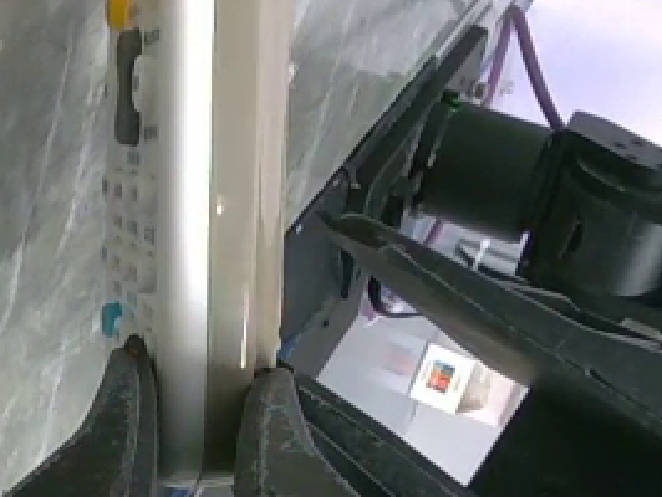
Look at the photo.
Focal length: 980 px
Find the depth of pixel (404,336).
The camera is 77.4 cm from pixel (404,336).

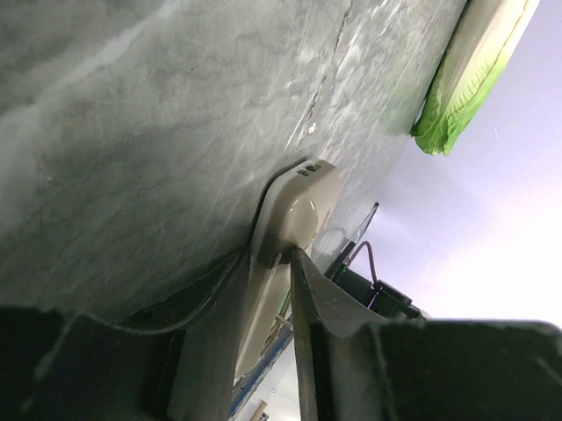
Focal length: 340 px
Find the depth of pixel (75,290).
The camera is 7.2 cm from pixel (75,290).

